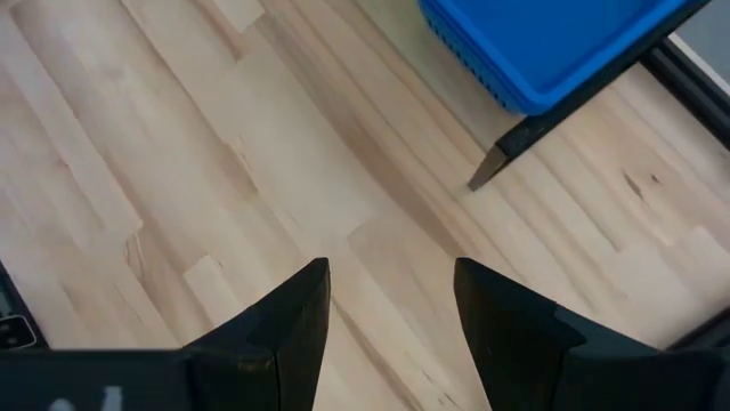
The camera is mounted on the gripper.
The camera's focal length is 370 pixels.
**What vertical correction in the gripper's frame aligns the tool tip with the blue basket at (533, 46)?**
Move 6.9 centimeters up.

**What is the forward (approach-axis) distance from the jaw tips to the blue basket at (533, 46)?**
About 14.7 centimeters, forward only.

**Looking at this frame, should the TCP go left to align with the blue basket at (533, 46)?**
Nope

